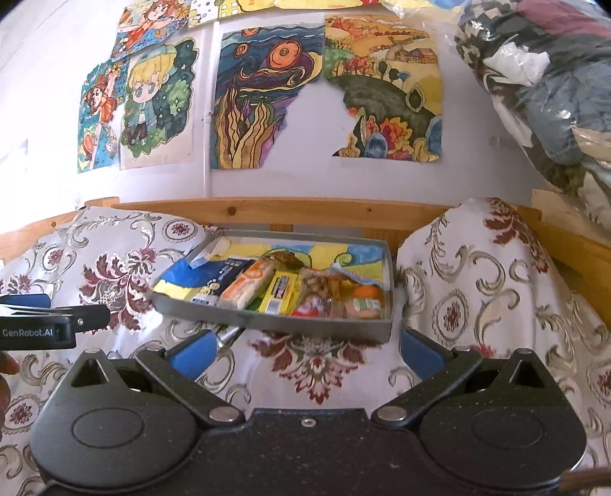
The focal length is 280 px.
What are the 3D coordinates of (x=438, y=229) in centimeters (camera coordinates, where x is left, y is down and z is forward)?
(-20.5, -5.3, 41.9)

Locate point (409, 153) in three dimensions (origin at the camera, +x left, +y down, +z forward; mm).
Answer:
(-215, -235, 552)

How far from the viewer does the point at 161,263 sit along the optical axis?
451 mm

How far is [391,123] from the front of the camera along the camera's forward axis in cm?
54.0

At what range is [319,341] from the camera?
339mm

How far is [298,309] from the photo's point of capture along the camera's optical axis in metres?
0.36

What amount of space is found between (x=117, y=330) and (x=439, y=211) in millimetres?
597

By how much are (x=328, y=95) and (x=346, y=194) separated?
0.23m

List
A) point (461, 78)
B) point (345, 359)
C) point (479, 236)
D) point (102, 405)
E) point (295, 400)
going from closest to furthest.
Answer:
point (102, 405), point (295, 400), point (345, 359), point (479, 236), point (461, 78)

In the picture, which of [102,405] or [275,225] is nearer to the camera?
[102,405]

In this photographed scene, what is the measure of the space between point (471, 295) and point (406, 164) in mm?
367

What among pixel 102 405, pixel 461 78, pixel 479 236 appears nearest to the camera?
pixel 102 405

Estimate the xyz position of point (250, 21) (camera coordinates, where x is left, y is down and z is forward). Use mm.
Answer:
(143, -591, 498)

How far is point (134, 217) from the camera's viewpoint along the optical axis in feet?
1.60

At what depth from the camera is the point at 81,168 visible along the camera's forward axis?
2.237 feet

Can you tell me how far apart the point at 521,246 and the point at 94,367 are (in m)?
0.41

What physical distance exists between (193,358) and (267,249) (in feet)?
1.52

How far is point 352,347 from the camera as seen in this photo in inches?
12.83

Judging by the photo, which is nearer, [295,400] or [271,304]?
[295,400]

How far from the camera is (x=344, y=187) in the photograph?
1.957ft

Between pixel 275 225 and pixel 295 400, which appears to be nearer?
pixel 295 400

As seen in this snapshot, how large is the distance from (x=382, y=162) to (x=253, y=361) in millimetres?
468

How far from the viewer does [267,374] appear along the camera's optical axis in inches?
12.28
